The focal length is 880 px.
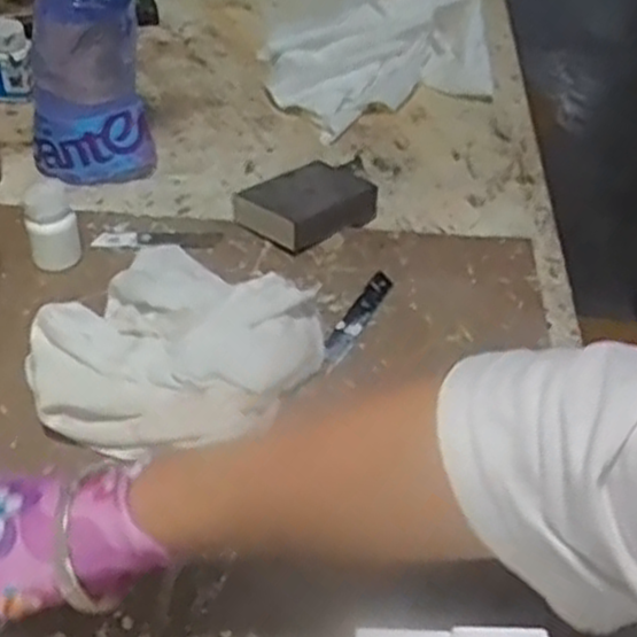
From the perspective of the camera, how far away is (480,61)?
0.913 meters

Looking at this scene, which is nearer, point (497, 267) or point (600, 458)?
point (600, 458)

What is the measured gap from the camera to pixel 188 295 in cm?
59.2

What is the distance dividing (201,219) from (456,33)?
366mm

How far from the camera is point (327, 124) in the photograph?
85.7cm

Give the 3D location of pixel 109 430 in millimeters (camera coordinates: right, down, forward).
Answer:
(-131, 70, 545)

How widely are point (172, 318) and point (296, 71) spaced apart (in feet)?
1.311

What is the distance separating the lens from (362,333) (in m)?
0.644

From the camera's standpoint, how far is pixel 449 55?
93.5 cm

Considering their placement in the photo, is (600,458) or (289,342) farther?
(289,342)

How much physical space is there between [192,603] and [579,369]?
0.267 meters

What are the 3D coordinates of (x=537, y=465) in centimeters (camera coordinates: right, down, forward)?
(7.9, 5.3, 32.2)

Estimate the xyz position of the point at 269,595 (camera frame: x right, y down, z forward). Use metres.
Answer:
(-0.027, 0.153, 0.484)

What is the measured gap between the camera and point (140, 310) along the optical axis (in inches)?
23.55

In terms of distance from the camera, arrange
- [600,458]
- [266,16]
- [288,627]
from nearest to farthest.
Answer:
1. [600,458]
2. [288,627]
3. [266,16]

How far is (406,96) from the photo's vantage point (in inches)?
35.48

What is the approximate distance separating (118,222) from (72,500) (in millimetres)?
374

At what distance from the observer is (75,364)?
0.556 meters

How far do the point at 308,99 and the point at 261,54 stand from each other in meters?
0.111

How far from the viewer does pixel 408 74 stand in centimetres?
90.2

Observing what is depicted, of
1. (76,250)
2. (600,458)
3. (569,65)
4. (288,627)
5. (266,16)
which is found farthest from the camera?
(569,65)

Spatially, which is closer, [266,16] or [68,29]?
[68,29]

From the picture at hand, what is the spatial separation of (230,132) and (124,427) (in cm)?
39.4
